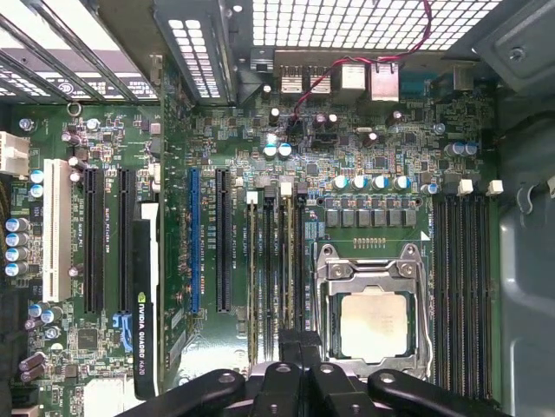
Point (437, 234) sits 9 inches from the camera.
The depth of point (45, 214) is 8 inches.
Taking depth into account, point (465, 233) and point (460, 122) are 3 inches apart.
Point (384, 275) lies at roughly 9 inches from the camera.
